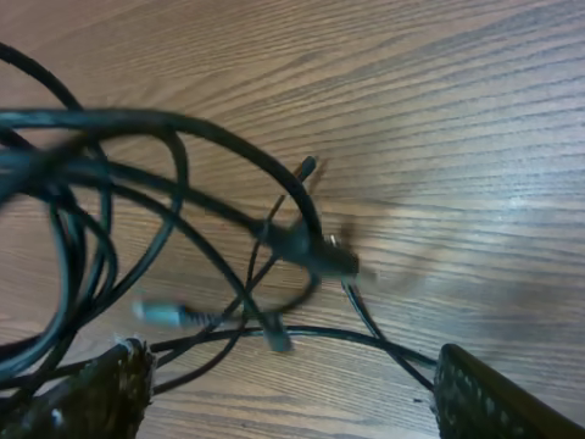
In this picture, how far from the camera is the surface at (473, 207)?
Close to 25.9 centimeters.
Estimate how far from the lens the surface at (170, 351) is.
Depth: 39.6 centimeters.
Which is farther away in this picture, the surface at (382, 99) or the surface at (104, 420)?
Farther: the surface at (382, 99)
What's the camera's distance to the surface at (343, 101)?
30.6 centimeters, roughly.
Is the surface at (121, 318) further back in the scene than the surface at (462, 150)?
yes
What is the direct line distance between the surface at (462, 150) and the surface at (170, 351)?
32.5 centimeters
